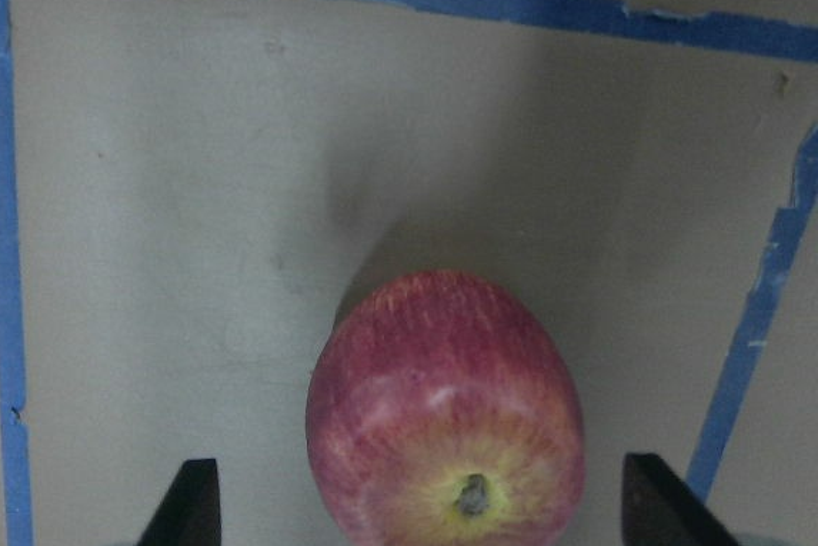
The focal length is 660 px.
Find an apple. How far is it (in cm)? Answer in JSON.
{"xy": [446, 419], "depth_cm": 15.3}
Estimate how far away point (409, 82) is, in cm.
18.8
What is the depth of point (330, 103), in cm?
19.1
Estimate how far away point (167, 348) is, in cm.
22.1
